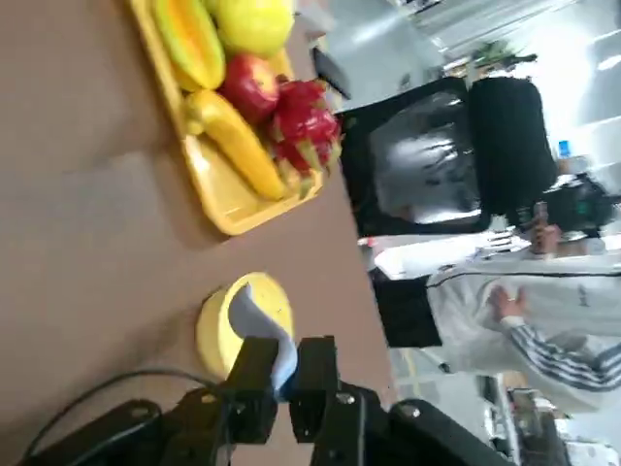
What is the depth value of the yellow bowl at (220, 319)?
35.5cm
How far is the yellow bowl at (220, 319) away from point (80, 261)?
12.9cm
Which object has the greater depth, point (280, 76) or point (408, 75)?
point (408, 75)
